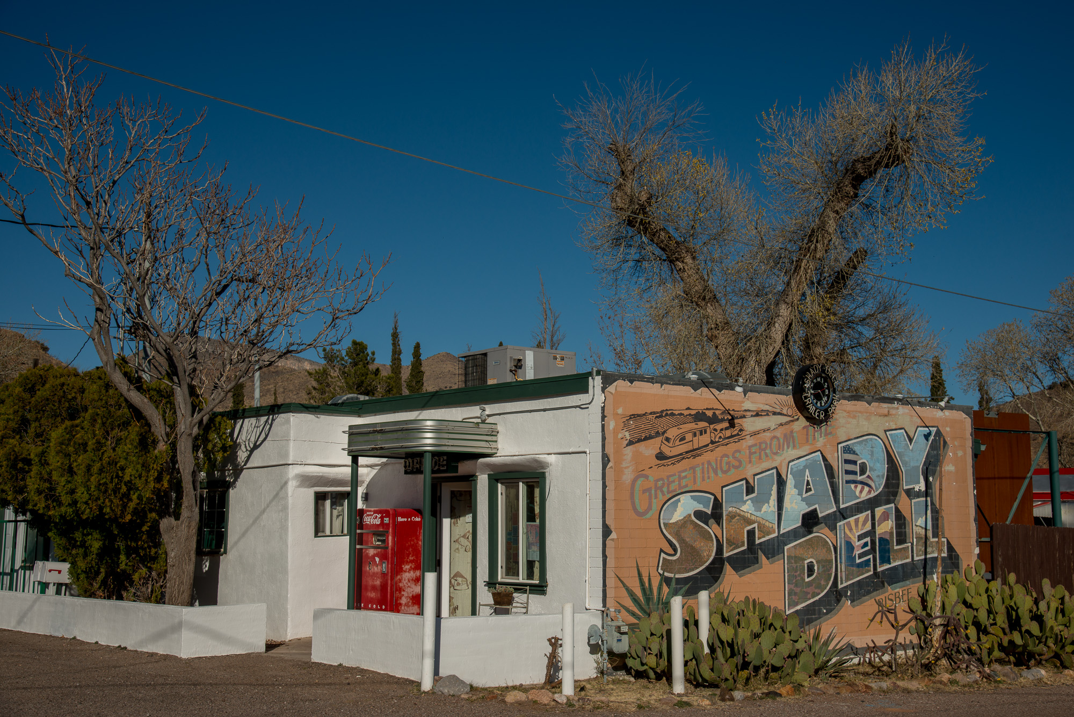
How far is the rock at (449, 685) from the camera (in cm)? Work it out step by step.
Edges: (434, 683), (470, 687)
Physical size ~ 36.4 cm
Apparent size = sqrt((470 - 434)**2 + (687 - 683)**2) = 36 px
Focal length ~ 890 px
Depth = focal length * physical size / apparent size = 890 * 36.4 / 36 = 899.9 cm
